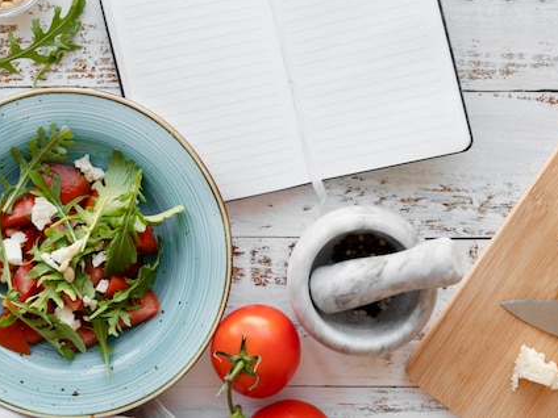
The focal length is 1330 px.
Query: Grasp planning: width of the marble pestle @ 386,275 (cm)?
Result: Approx. 3.0 cm
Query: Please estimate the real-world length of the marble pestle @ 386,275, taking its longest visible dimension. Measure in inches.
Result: Approx. 4.5 in
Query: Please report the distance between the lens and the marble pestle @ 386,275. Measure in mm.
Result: Approx. 971 mm
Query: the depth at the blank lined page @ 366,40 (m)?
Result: Approx. 1.105 m
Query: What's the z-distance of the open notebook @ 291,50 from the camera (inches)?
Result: Approx. 43.5 in
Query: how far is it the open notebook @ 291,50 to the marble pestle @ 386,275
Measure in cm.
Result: Approx. 23.0 cm
